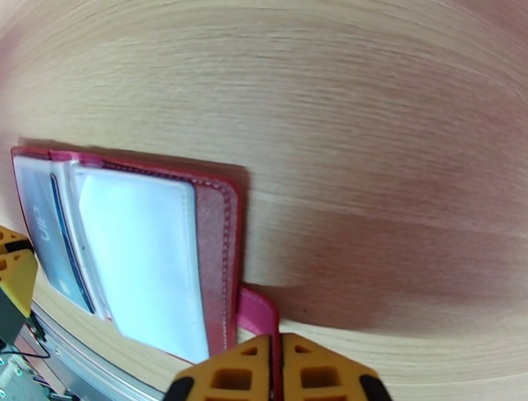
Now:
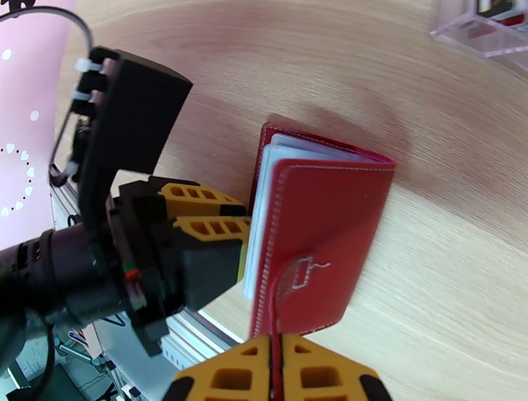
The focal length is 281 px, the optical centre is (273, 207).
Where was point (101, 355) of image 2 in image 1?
[67, 391]
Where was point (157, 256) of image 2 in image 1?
out of view
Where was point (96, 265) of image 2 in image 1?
out of view
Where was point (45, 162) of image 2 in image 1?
out of view
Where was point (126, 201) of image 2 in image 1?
out of view
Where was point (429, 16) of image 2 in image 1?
out of view
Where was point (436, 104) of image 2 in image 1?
[98, 39]
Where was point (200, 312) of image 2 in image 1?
[69, 333]
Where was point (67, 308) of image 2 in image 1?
out of view
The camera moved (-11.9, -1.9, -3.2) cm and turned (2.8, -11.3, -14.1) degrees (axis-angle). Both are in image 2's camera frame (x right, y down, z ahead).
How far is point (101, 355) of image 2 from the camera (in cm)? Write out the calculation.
In image 1: (67, 391)
Lens distortion: too large to triangulate
Depth by eye ≈ 63.9 cm
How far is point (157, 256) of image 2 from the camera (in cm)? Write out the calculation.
In image 1: out of view, so can't triangulate
Depth by eye ≈ 12.5 cm
